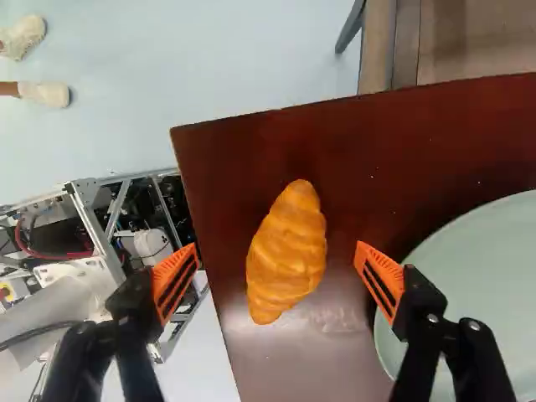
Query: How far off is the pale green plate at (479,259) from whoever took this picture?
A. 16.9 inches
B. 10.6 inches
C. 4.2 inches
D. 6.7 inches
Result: D
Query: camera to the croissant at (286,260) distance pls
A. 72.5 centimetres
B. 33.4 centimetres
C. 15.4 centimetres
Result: C
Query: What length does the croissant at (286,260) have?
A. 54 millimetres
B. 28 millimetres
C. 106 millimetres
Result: C
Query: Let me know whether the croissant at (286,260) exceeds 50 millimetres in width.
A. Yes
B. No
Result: A
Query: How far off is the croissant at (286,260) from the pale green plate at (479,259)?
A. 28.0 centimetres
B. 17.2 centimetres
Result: B
